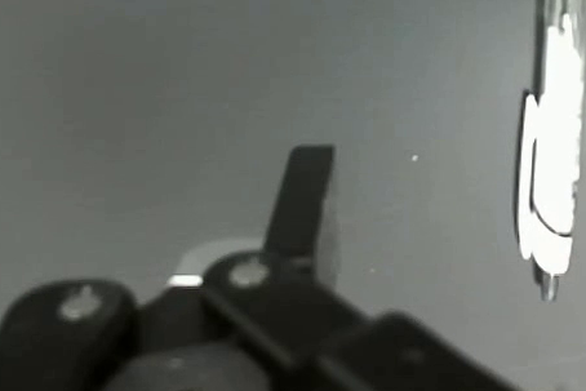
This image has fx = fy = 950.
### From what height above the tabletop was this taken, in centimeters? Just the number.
23.7

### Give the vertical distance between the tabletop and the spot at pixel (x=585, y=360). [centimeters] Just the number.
0.0

